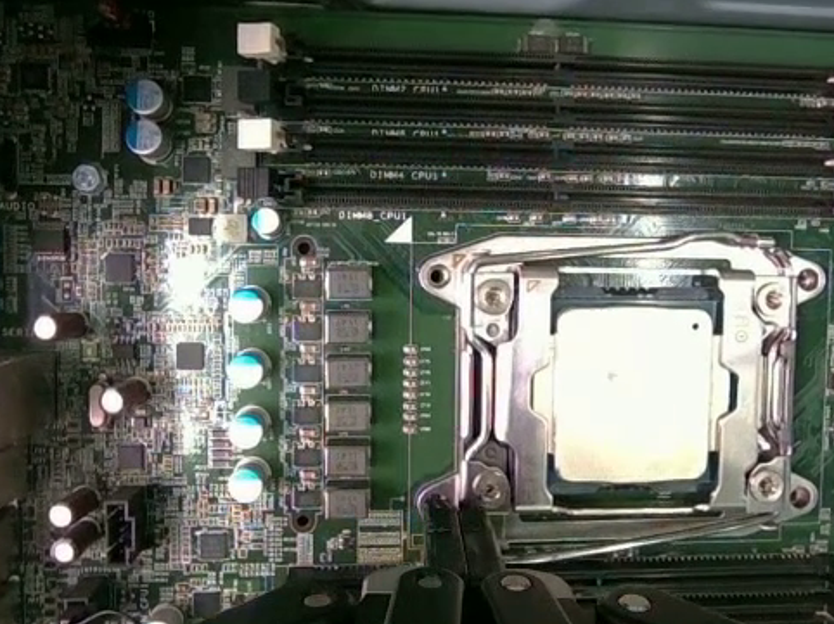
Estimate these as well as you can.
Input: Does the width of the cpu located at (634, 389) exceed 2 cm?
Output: Yes.
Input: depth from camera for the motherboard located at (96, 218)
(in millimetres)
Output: 163 mm.
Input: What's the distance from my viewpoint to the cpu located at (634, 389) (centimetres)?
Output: 16.6 cm.
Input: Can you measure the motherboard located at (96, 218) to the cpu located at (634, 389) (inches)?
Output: 5.3 in.
